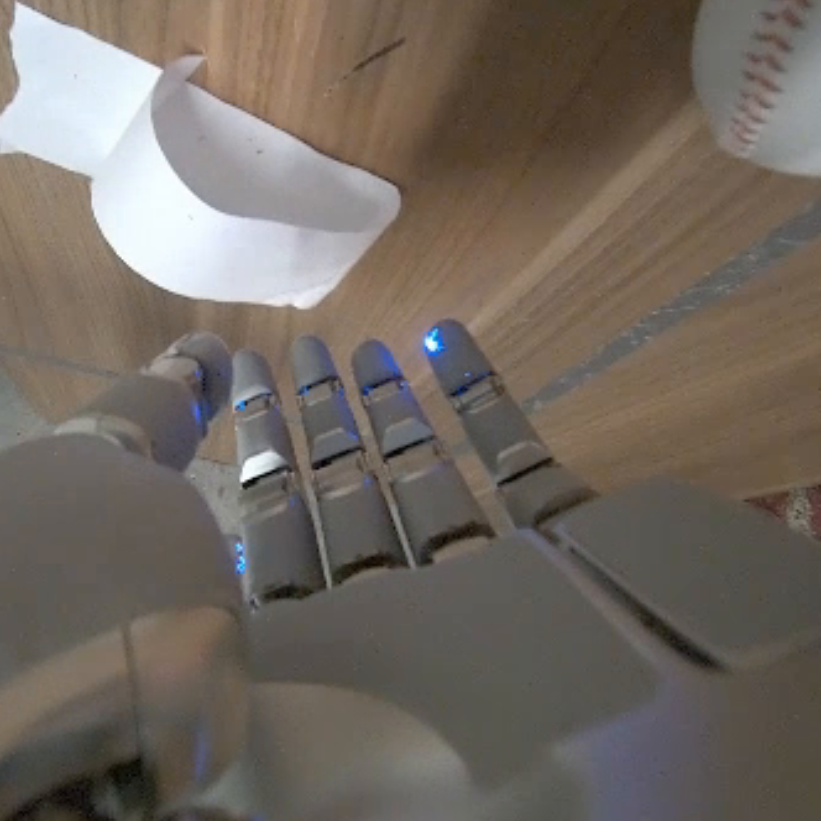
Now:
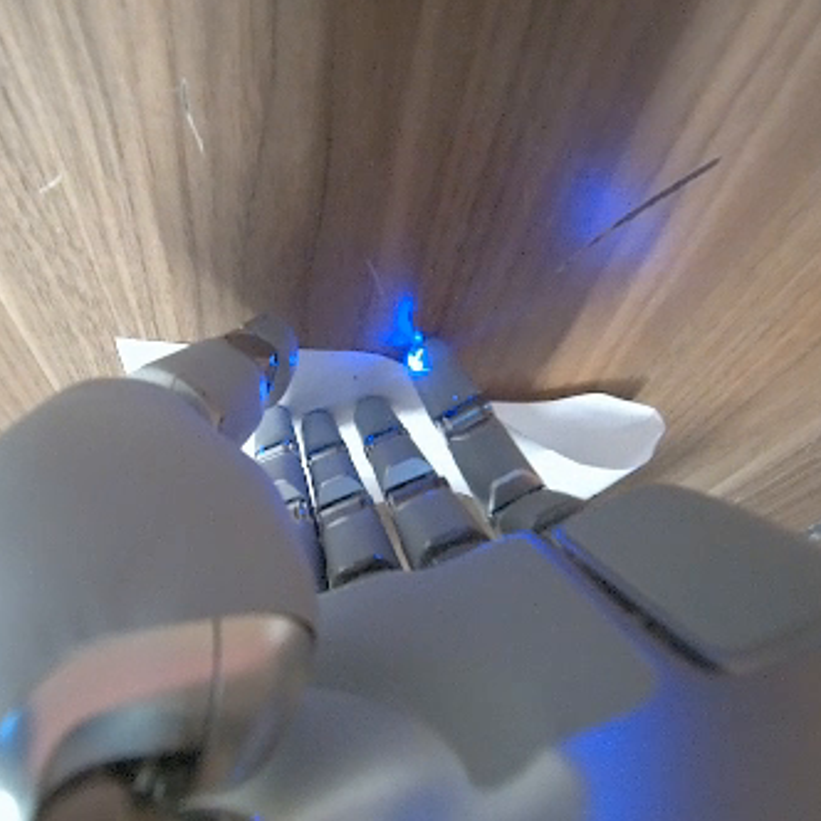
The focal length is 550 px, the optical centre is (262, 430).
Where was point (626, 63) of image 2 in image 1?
out of view
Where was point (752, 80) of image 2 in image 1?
out of view
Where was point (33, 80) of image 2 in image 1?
out of view
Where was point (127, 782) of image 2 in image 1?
on the gripper
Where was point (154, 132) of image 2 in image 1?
out of view
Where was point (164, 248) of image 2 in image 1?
out of view
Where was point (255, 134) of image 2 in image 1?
out of view
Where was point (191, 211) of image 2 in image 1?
out of view
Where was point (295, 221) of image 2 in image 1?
out of view
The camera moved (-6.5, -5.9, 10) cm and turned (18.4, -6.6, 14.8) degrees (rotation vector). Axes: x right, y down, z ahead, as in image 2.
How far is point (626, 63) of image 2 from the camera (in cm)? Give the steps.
Same point in image 1: out of view, so can't triangulate
Depth by eye ≈ 9.2 cm
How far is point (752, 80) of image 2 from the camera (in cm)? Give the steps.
Same point in image 1: out of view, so can't triangulate
Depth by eye ≈ 9.4 cm
